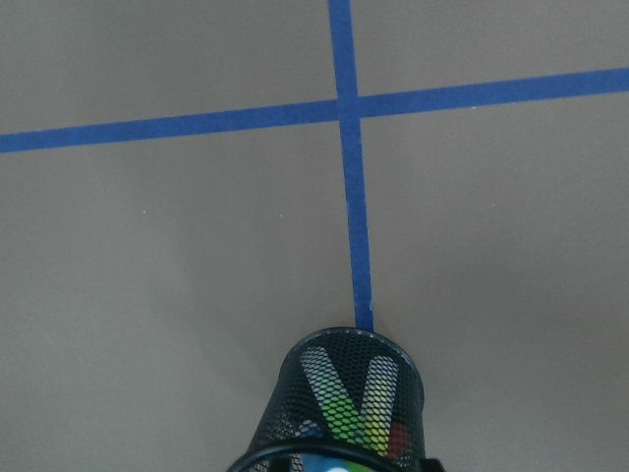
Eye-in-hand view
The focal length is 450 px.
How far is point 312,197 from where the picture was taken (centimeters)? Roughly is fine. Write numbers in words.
twenty-four centimetres

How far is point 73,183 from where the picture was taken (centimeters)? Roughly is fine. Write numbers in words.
twenty-six centimetres

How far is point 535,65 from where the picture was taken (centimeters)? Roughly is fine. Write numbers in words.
twenty centimetres

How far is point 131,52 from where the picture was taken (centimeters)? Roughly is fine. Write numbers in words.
twenty-three centimetres

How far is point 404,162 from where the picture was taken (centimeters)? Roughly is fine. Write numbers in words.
twenty-two centimetres

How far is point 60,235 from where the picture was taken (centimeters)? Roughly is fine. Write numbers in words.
twenty-seven centimetres

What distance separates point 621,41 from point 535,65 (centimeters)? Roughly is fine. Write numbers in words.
four centimetres

